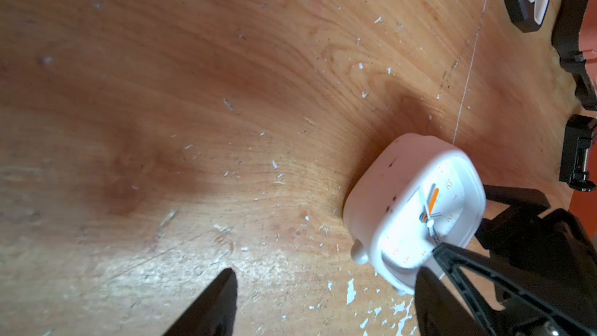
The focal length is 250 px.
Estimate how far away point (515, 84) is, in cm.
29.6
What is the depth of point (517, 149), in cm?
33.1
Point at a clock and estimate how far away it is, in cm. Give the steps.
Pixel: (391, 213)
Edge pixels: (374, 267), (457, 148)
Apparent size = √((457 - 374)² + (267 - 148)²) = 145 px
Actual size ≈ 8.7 cm
Distance from the camera = focal length · actual size / apparent size = 250 · 8.7 / 145 = 15.0 cm
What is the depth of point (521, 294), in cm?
14.8
